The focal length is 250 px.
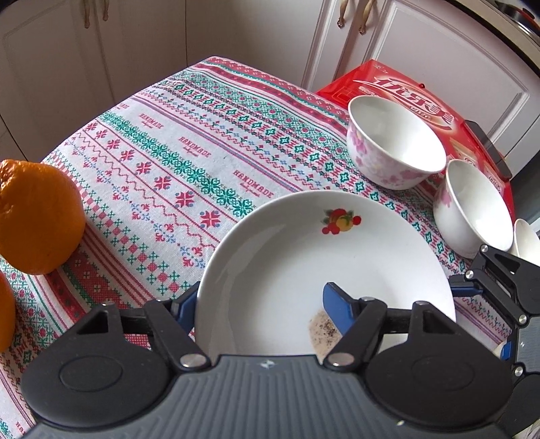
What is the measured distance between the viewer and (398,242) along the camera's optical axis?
0.557 ft

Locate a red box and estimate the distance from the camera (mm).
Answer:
(405, 88), 409 mm

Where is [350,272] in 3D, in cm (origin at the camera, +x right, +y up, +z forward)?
(5.9, -3.2, 17.0)

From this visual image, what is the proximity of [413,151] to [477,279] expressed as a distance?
160 millimetres

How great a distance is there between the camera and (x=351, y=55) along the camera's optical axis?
578mm

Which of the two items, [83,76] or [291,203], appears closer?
[291,203]

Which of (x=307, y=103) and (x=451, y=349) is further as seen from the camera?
(x=307, y=103)

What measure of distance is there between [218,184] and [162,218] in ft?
0.18

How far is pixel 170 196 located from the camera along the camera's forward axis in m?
0.20

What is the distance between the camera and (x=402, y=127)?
0.783ft

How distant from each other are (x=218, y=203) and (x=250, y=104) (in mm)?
148

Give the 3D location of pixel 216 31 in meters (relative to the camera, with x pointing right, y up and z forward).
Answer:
(-0.186, 0.718, 0.705)

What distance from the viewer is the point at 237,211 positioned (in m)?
0.20

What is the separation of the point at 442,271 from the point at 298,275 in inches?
4.27

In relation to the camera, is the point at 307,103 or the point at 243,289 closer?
the point at 243,289

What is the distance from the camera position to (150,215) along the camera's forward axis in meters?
0.18

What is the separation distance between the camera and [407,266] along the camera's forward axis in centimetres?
16.6

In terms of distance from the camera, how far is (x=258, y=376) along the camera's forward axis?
5.5 cm
